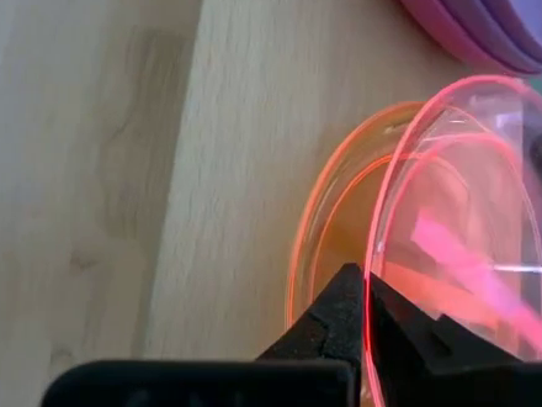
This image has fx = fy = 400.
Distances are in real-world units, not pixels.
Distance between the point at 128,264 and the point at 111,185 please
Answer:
Approx. 0.046 m
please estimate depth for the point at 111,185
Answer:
Approx. 0.242 m
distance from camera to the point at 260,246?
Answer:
Approx. 0.286 m
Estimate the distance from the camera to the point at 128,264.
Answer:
Approx. 0.242 m
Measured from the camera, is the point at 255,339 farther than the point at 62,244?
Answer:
Yep
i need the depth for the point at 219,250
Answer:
Approx. 0.271 m
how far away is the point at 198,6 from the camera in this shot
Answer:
Approx. 0.280 m
